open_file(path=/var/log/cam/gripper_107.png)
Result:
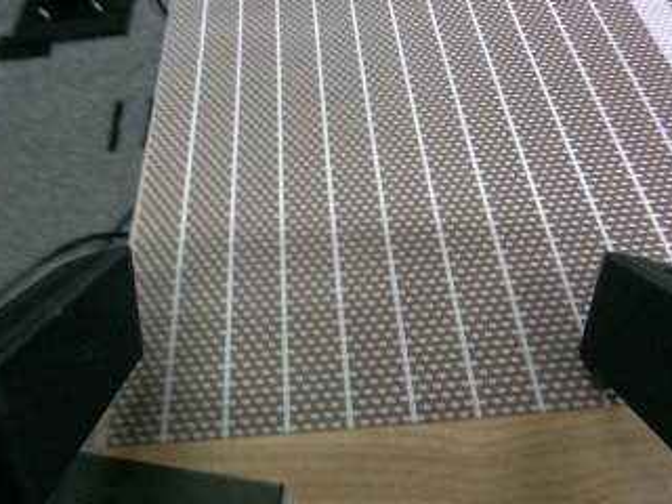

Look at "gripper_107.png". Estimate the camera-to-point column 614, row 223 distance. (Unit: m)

0.112 metres or so.

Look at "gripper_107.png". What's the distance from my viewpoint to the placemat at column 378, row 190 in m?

0.119 metres from the camera.

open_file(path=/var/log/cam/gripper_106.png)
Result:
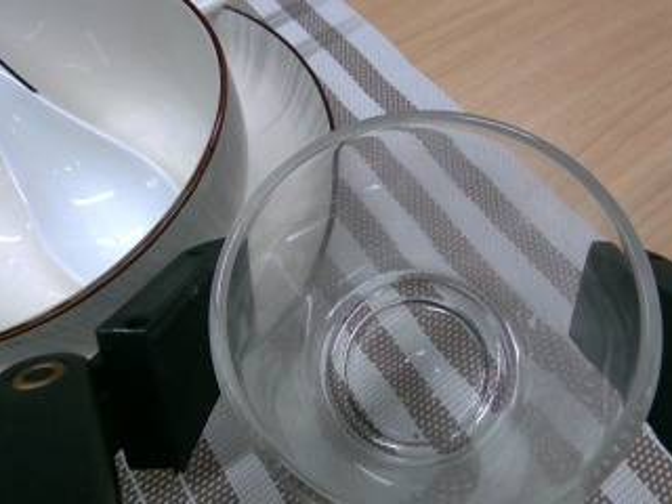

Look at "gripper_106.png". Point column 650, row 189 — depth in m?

Somewhere near 0.165 metres.

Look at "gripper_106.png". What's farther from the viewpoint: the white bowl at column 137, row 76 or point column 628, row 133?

Farther: point column 628, row 133

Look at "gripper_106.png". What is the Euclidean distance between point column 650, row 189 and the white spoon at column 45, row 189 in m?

I get 0.210 metres.

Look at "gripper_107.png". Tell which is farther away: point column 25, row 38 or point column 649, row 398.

Point column 25, row 38 is farther.

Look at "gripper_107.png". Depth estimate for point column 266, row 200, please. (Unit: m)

The depth is 0.119 metres.

